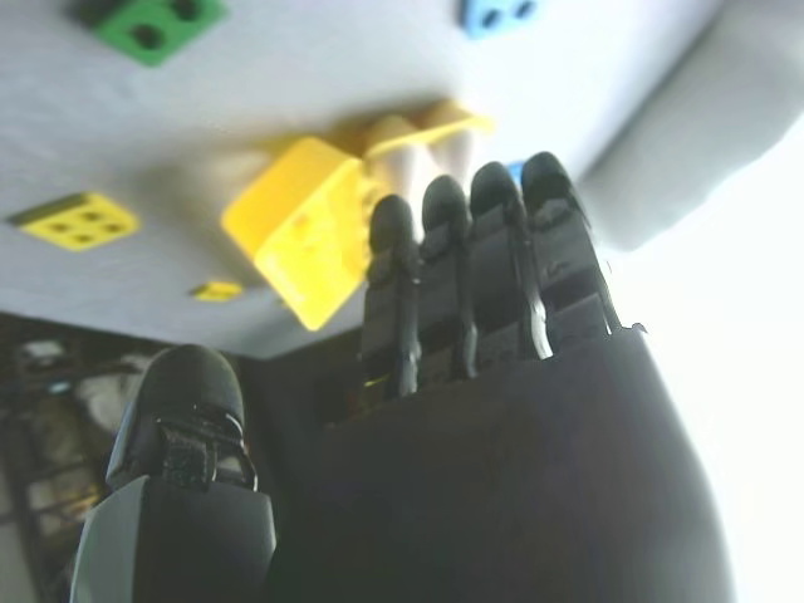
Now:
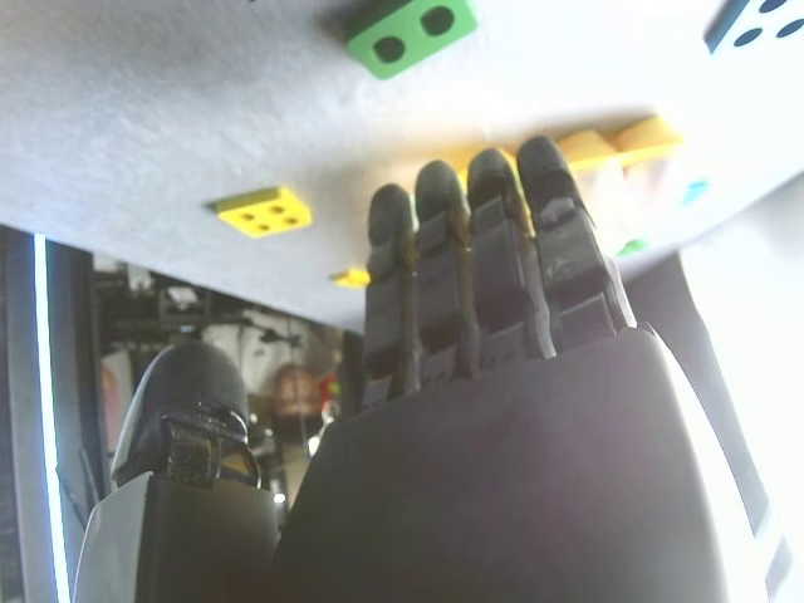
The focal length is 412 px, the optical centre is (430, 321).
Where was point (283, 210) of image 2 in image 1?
[98, 217]
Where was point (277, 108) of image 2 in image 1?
[50, 105]
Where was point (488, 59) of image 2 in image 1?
[259, 45]
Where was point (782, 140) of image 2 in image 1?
[580, 115]
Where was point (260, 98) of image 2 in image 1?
[27, 95]
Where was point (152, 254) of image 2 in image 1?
out of view
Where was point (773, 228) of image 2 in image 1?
[603, 198]
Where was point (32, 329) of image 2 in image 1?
out of view
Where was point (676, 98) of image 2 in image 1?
[464, 79]
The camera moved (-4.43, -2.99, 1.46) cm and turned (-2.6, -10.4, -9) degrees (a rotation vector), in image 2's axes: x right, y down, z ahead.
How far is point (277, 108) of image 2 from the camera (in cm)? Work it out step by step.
Match in image 1: (50, 105)
Lens distortion: too large to triangulate
Depth by eye ≈ 16.7 cm
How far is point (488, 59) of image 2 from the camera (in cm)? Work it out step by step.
Match in image 1: (259, 45)
Lens distortion: small
Without the rotation = (259, 45) rotated by (2.6, 10.4, 9) degrees = (382, 14)
Shift in x = 382 − 488 = -106 px
Pixels from centre = 382 − 430 = -48 px
Depth = (focal length × move right − pixels from centre × move ahead) ÷ shift = (412 × (-4.43) − (-48) × 1.46) ÷ (-106) = (-1825.16 − (-70.08)) ÷ (-106) = -1755.08 ÷ (-106) = 16.6 cm
